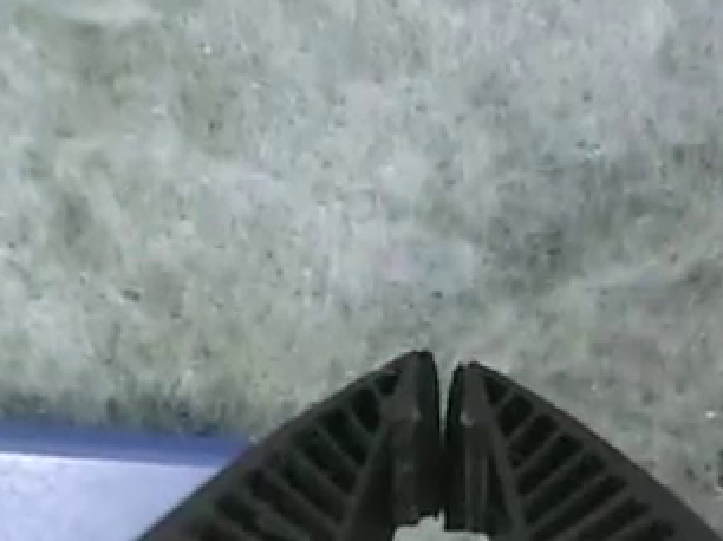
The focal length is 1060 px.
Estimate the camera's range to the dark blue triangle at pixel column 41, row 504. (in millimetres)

Roughly 139 millimeters.

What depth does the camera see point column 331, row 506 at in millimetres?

About 108 millimeters.

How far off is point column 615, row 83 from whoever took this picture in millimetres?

The camera is 141 millimeters from point column 615, row 83.

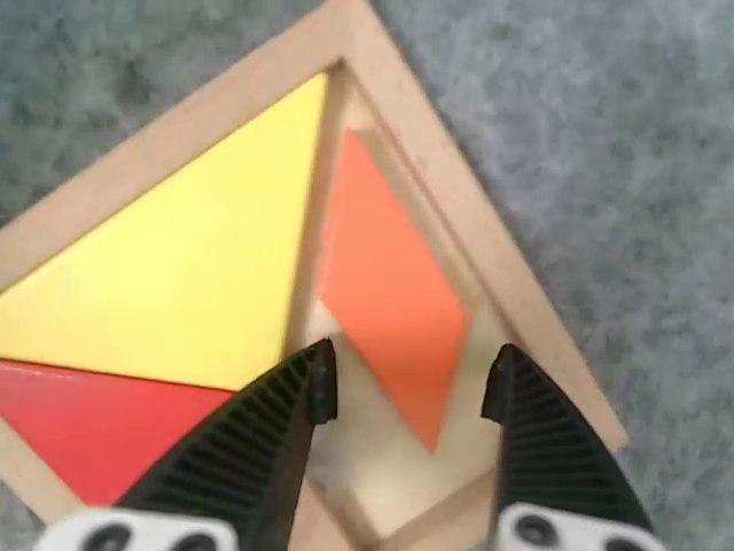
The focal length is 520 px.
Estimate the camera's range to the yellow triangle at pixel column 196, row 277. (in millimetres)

Roughly 108 millimeters.

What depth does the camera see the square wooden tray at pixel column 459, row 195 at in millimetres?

About 113 millimeters.

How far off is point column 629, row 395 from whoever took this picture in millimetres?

The camera is 136 millimeters from point column 629, row 395.

